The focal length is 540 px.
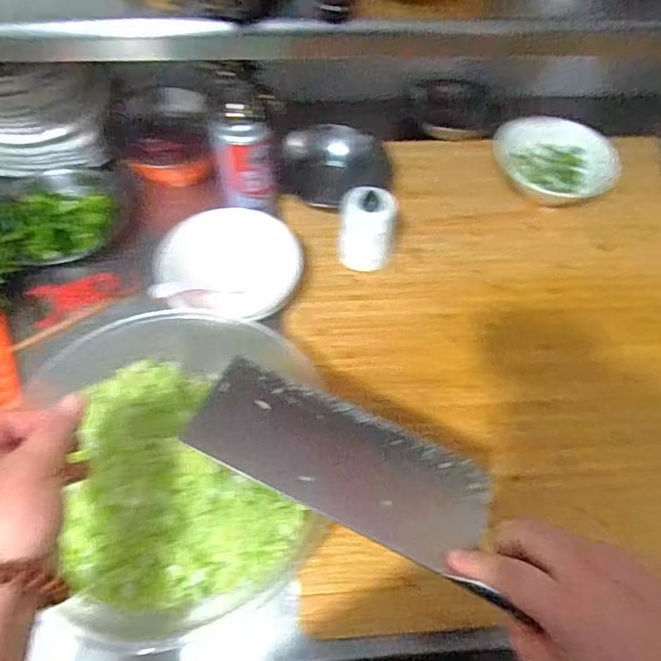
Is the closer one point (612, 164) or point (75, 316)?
point (75, 316)

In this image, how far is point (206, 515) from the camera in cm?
46.3

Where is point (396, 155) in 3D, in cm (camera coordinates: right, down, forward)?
(9.6, -25.6, 78.9)

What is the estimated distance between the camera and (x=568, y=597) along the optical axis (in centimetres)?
30.5

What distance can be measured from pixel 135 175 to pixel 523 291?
0.545 meters

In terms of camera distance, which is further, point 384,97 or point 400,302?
point 384,97

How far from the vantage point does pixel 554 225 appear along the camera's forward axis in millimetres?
731

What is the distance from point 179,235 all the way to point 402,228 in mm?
294

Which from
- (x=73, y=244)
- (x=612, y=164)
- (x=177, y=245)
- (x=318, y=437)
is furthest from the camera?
(x=612, y=164)

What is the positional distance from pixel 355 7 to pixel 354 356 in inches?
14.04

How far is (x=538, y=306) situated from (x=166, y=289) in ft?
1.438

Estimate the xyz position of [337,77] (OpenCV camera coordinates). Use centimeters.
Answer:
(1.0, -35.7, 76.0)

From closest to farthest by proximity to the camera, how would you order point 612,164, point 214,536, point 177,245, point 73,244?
point 214,536, point 177,245, point 73,244, point 612,164

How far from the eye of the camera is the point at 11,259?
66.8cm

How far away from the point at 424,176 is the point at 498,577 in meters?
0.582

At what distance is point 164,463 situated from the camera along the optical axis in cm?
46.2

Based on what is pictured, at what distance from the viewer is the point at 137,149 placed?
0.758 meters

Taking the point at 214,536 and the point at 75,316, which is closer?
the point at 214,536

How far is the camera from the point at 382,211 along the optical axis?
62.6cm

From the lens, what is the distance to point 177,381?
0.563m

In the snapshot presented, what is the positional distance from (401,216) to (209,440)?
1.538 feet

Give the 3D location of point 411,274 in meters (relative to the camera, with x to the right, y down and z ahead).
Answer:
(0.103, -0.071, 0.687)

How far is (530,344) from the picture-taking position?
0.637 metres
